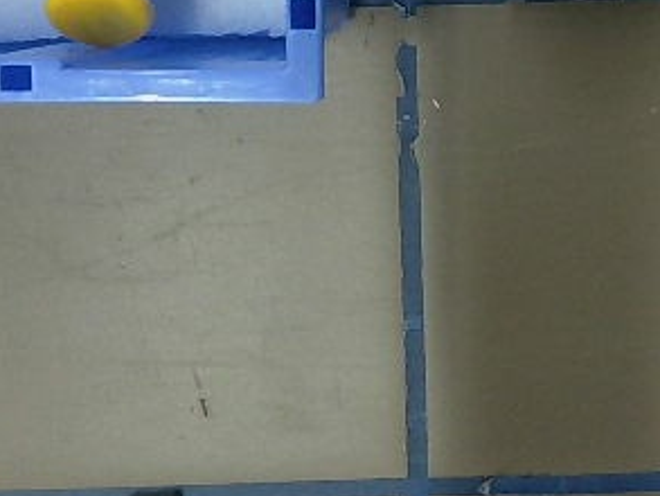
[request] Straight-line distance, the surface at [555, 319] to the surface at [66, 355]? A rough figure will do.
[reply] 0.23 m
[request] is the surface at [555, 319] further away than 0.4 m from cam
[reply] yes
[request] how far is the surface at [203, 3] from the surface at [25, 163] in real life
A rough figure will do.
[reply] 0.12 m
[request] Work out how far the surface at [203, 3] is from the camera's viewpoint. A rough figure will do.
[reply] 0.45 m
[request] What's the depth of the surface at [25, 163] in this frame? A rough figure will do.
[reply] 0.50 m
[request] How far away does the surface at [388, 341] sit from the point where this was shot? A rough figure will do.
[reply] 0.51 m
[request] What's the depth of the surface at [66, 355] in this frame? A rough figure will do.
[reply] 0.52 m
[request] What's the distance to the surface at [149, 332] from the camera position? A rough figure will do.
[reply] 0.52 m
